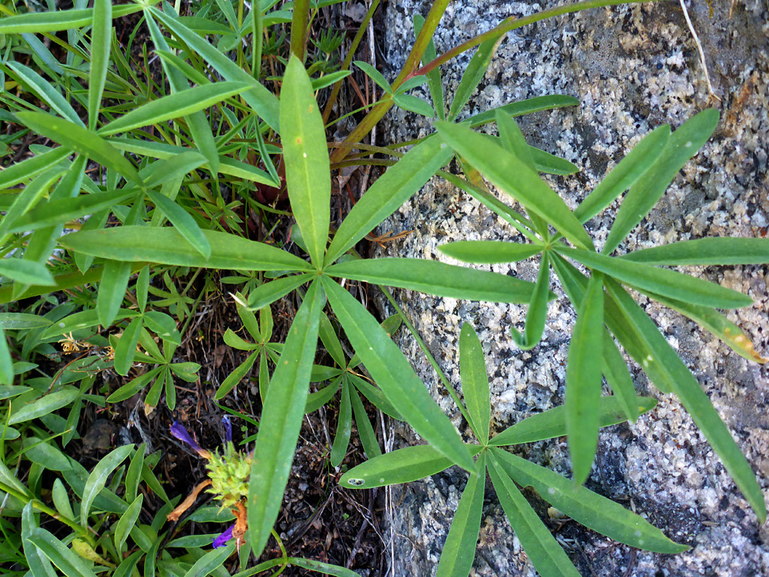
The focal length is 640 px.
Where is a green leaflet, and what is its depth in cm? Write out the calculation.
Location: (283, 419)
Edges: (253, 550), (313, 283)
Size in the image = √((313 − 253)² + (550 − 283)²) = 274 px
Physical size ≈ 6.2 cm
Depth = focal length × physical size / size in the image = 640 × 6.2 / 274 = 14.5 cm
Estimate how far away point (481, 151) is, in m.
0.140
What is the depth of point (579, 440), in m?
0.126
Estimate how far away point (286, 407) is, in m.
0.147
